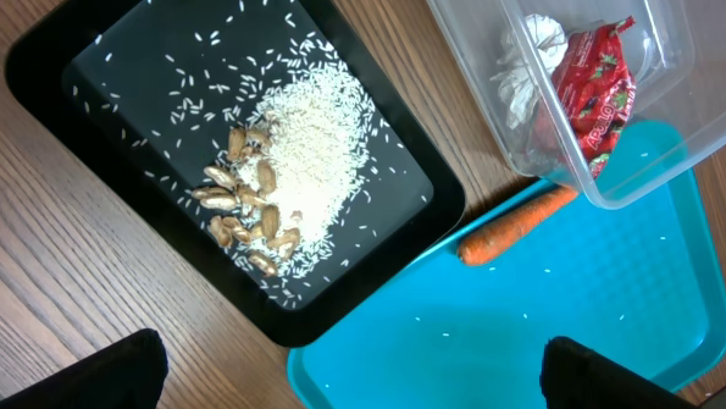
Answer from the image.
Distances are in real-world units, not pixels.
Next, the distance between pixel (314, 259) and pixel (204, 108).
=> roughly 144 mm
Pixel (382, 318): less than 200 mm from camera? (Y/N)
=> N
Can you measure pixel (356, 154) to pixel (522, 195)?
=> roughly 147 mm
Estimate how far from the lens pixel (100, 355) is.
=> roughly 75 mm
What is the true 3D distance from pixel (574, 206) to pixel (100, 355)?
=> roughly 382 mm
How much distance separates the camera from pixel (204, 108)?
=> roughly 285 mm
i need the depth for pixel (314, 259)
=> roughly 329 mm
